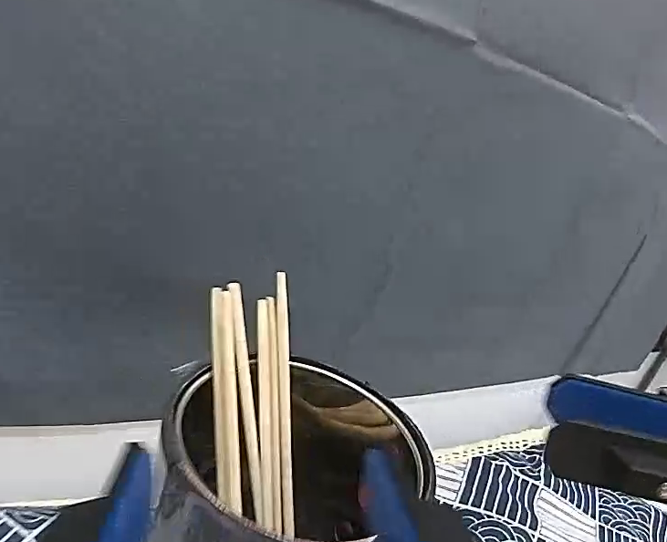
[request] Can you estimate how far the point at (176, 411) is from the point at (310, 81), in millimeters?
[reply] 196 mm
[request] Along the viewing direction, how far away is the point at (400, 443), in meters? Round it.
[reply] 0.23 m
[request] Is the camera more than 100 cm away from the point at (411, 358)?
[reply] no
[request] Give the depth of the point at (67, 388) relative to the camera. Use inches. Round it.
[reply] 13 in
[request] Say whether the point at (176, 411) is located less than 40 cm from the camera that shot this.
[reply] yes
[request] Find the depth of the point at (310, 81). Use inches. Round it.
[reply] 12 in
